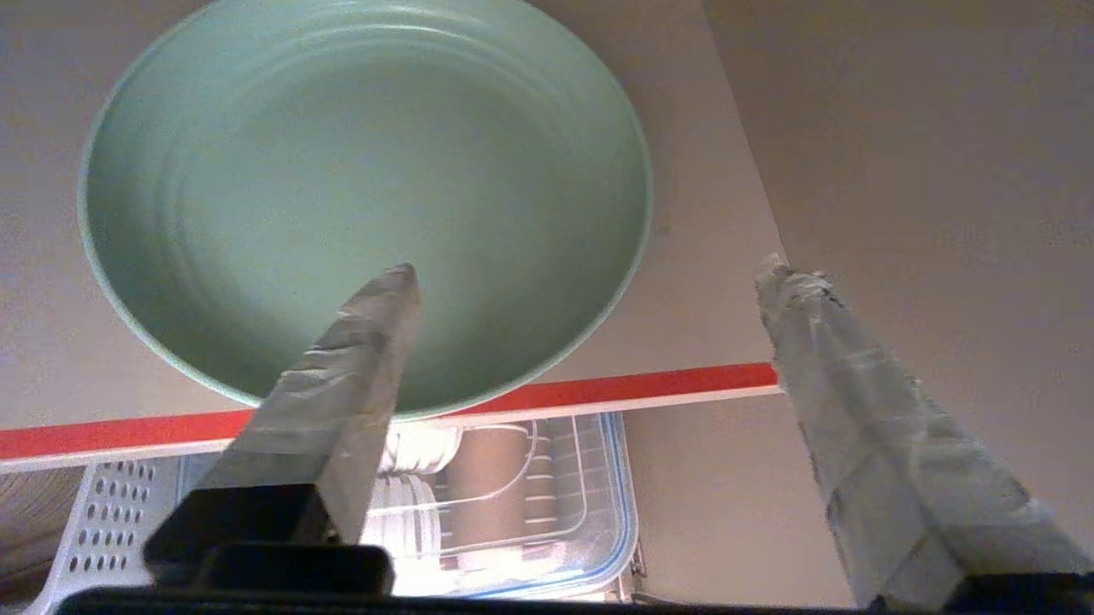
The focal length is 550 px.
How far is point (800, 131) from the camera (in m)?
0.224
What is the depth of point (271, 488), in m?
0.070
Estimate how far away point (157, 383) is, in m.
0.190
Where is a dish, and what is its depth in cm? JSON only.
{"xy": [368, 188], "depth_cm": 23.3}
